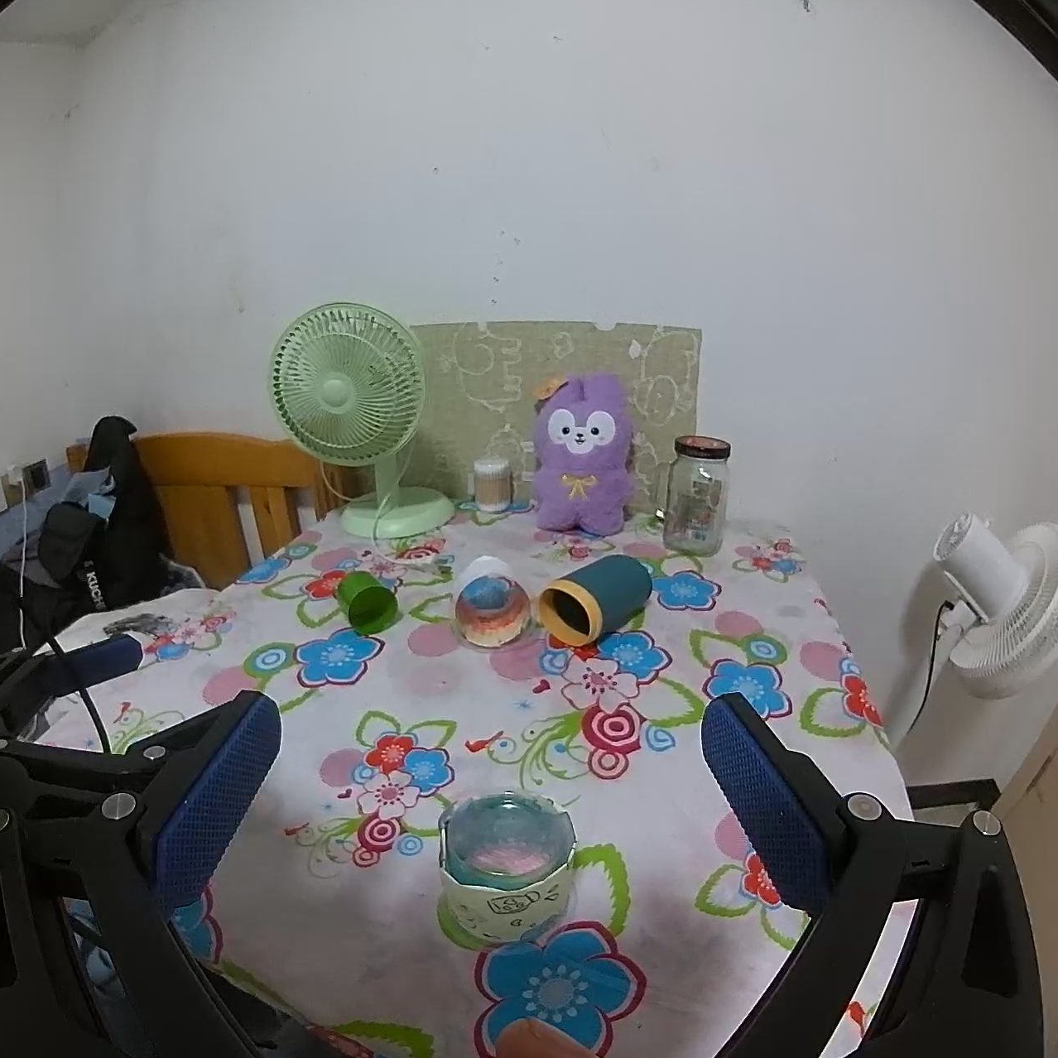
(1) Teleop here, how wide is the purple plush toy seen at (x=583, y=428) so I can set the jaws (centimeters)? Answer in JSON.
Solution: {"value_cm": 12.4}
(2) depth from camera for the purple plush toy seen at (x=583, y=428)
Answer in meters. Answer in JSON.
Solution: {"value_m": 0.667}
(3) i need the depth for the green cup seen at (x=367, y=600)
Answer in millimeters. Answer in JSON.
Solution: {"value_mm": 495}
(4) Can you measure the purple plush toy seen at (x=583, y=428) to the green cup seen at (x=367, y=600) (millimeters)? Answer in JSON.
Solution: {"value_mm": 371}
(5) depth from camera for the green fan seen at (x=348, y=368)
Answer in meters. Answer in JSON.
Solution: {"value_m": 0.578}
